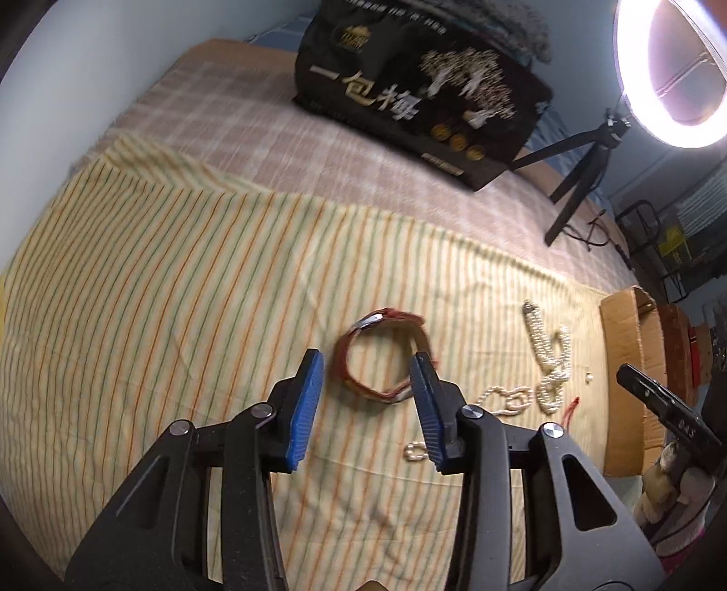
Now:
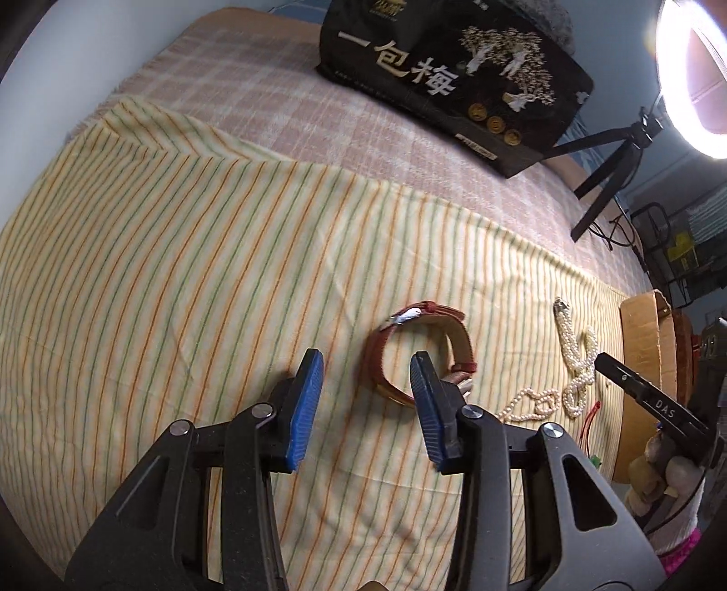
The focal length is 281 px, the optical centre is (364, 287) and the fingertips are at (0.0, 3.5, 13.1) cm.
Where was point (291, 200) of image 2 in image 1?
[270, 227]
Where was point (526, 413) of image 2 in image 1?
[497, 409]
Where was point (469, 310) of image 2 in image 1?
[432, 315]
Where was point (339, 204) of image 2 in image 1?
[311, 228]
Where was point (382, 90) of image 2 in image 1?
[353, 118]
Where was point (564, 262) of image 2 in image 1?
[533, 267]
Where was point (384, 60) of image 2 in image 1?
[352, 91]
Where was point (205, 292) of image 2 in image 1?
[200, 306]
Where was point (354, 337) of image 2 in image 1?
[326, 341]
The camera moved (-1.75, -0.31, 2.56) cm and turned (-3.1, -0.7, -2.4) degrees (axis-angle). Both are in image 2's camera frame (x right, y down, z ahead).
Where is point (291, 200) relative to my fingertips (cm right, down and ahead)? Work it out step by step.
In image 1: (270, 227)
Lens distortion: too large to triangulate
Depth by eye: about 15.6 cm
Right of the camera: about -4.3 cm
Down from the camera: about -5.1 cm
From the fingertips = (right, down, depth) - fingertips = (-4.3, -5.1, 15.6) - (0.0, 3.5, 13.1) = (-4.3, -8.6, 2.5) cm
Between the fingers? no
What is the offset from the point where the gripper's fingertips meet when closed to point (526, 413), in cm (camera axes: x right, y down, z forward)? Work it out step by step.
In image 1: (497, 409)
Lens distortion: too large to triangulate
Depth by eye: about 16.9 cm
Right of the camera: about 12.2 cm
Down from the camera: about 9.5 cm
From the fingertips = (right, down, depth) - fingertips = (12.2, 9.5, 16.9) - (0.0, 3.5, 13.1) = (12.2, 6.0, 3.8) cm
Between the fingers? no
